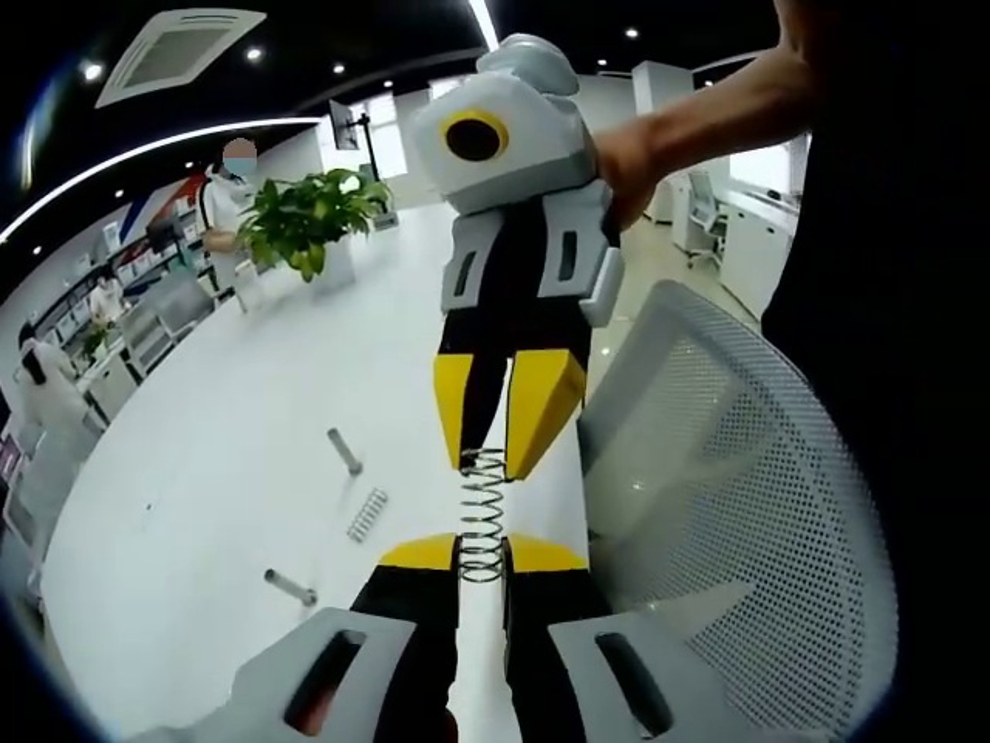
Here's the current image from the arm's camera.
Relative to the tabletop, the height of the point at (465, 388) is 7 in.
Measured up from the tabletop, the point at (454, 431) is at 6 in.
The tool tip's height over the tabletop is 5 in.
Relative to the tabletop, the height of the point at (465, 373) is 7 in.
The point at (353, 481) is 0 in above the tabletop.
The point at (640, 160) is 10 in above the tabletop.
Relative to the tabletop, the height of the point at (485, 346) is 7 in.
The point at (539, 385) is 7 in above the tabletop.
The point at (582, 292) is 8 in above the tabletop.
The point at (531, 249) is 8 in above the tabletop.
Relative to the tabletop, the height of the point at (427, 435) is 0 in.
